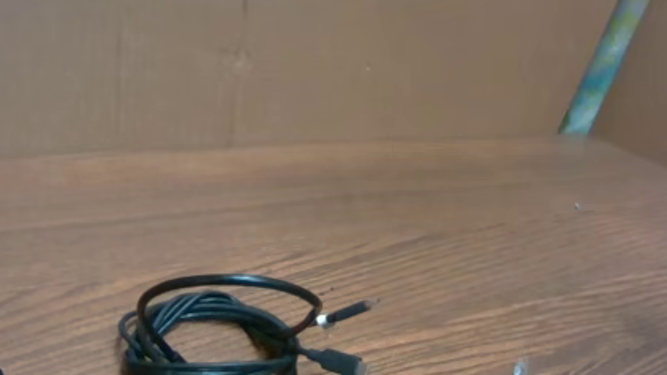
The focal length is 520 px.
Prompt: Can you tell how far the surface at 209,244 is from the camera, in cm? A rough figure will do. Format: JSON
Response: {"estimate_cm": 45}

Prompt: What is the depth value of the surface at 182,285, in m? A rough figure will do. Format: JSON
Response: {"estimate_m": 0.34}

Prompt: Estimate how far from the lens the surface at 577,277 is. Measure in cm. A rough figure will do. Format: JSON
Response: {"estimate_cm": 53}

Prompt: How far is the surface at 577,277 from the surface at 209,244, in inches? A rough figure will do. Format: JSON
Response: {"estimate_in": 14}

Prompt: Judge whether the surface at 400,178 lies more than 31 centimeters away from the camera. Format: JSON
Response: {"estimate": true}

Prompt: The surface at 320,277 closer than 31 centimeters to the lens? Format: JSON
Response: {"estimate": false}

